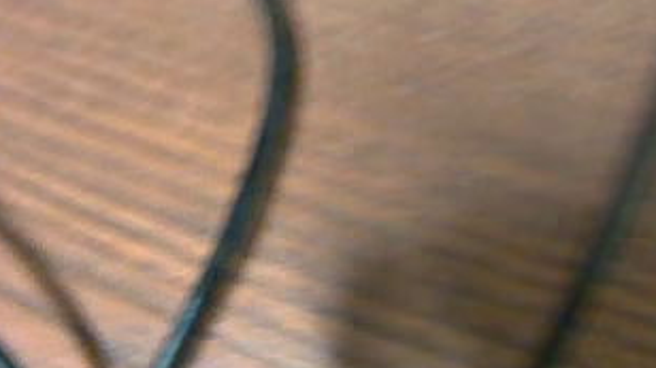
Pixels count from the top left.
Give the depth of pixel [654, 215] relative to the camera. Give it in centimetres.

Approximately 13.9 cm.

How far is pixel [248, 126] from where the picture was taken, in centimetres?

Approximately 17.3 cm.

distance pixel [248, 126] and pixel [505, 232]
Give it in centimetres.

Approximately 6.8 cm.

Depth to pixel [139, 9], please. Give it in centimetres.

Approximately 19.1 cm.

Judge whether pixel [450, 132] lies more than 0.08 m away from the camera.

Yes.

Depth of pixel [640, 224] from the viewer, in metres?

Approximately 0.140 m.

